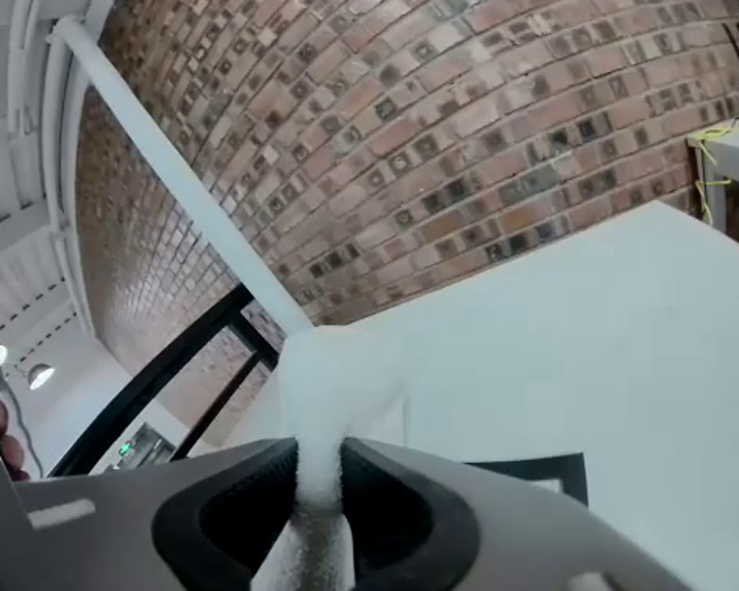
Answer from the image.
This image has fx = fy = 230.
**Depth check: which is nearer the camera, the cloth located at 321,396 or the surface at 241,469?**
It looks like the surface at 241,469 is nearer.

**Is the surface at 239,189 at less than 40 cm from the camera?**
No.

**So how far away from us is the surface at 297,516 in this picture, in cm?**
The surface at 297,516 sits about 8 cm away.

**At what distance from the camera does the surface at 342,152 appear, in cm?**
Its depth is about 57 cm.

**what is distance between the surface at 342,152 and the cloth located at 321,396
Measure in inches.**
25 in

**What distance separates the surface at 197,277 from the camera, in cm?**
96 cm or so.

